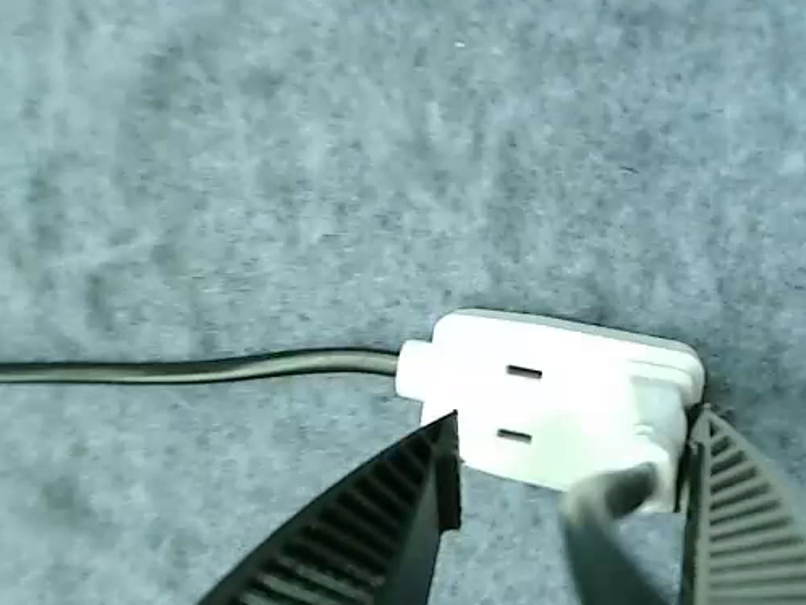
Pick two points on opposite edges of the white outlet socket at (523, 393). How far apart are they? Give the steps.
Physical span ≈ 5.7 cm
Edges: (400, 364), (685, 432)
Span in the image = √((685 − 400)² + (432 − 364)²) = 293 px
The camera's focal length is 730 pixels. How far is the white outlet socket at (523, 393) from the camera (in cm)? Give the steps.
Depth = focal length × physical span ÷ span in the image = 730 × 5.7 ÷ 293 = 14.2 cm
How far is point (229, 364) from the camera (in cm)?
16.0
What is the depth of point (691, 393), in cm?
13.8
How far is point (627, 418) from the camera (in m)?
0.13
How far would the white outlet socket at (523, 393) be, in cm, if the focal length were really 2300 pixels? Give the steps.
Depth = focal length × physical span ÷ span in the image = 2300 × 5.7 ÷ 293 = 44.7 cm
